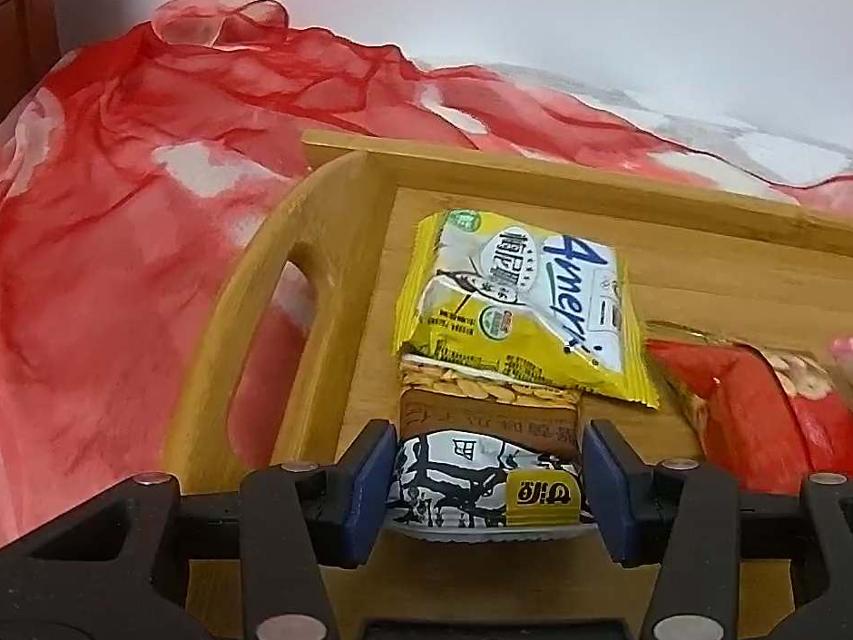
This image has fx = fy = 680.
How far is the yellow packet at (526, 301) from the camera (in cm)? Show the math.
Physical span ≈ 7.6 cm
Edges: (407, 272), (640, 330)
Span in pixels = √((640 − 407)² + (330 − 272)²) = 240 px
Depth = focal length × physical span ÷ span in pixels = 680 × 7.6 ÷ 240 = 21.5 cm
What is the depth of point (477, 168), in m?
0.283
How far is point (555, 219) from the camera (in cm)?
28.6
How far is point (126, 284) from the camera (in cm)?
22.9
